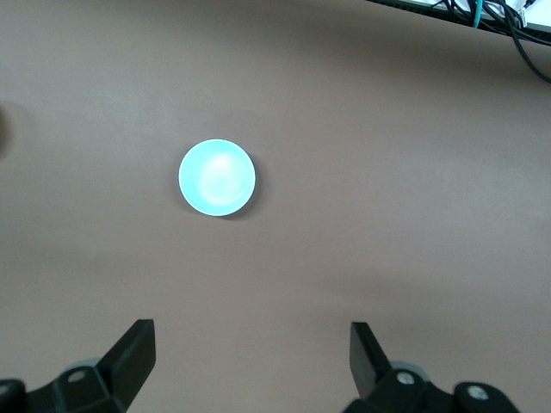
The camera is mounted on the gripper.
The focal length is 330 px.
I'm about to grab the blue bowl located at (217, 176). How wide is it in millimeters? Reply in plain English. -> Somewhere near 122mm.
